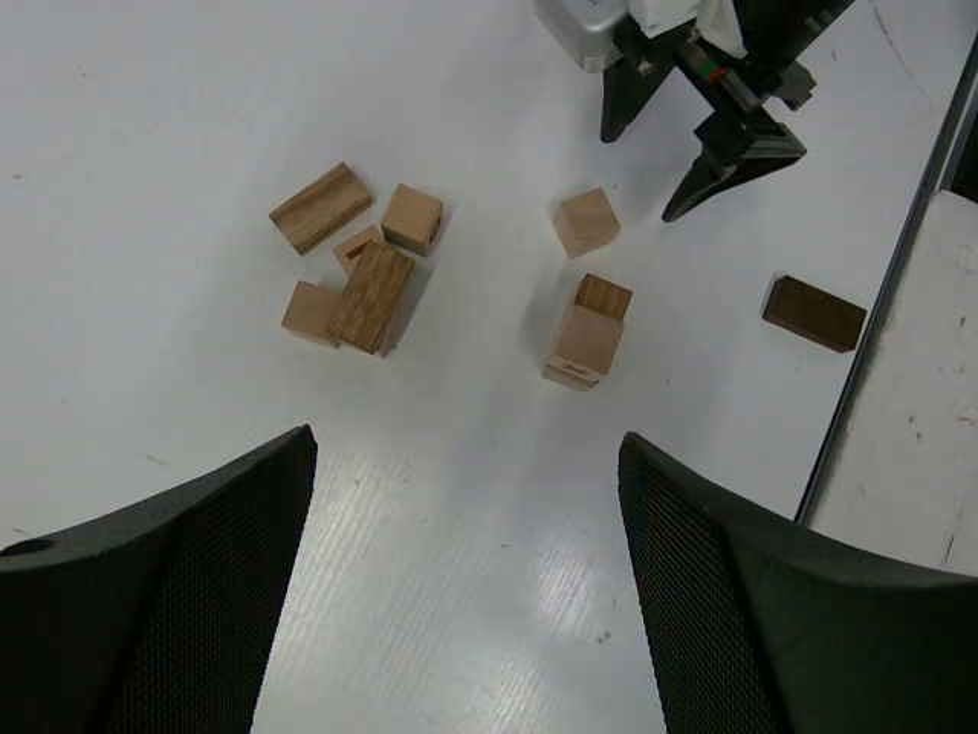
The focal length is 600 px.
what depth is the dark block at
Give it in inches. Answer: Measured from the camera, the dark block is 15.2 in away.
Does the dark block measure less than 3 in from side to side? True or false? Answer: True.
Estimate the physical length of the dark block from the picture. Give it in inches. Answer: The longest side of the dark block is approximately 2.5 in.
